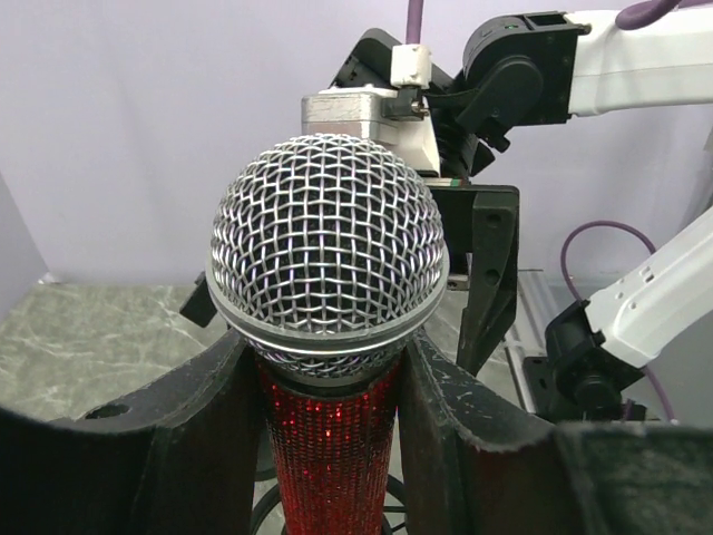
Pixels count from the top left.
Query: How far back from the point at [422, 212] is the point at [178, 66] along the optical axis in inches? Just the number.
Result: 19.4
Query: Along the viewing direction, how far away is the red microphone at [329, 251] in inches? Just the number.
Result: 3.5
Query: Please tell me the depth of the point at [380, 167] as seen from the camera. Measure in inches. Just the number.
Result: 3.9
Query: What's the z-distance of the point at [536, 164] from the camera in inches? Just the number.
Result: 25.8
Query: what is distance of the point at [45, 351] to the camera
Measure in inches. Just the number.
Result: 24.8
